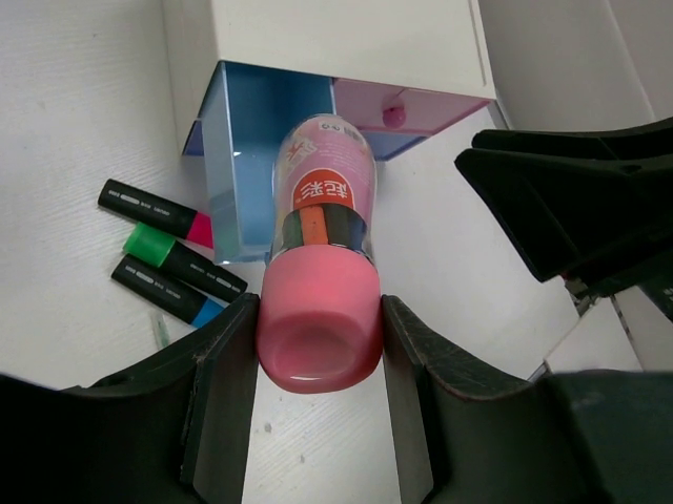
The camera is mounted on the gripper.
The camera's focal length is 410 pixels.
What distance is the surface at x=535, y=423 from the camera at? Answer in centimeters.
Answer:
4.0 cm
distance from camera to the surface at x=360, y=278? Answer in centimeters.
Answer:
13.3 cm
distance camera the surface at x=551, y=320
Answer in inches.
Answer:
22.9 in
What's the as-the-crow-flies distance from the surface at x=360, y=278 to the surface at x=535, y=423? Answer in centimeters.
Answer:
9.4 cm
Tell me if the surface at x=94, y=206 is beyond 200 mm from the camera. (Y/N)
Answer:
Y
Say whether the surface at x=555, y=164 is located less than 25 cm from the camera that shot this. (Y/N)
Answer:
Y
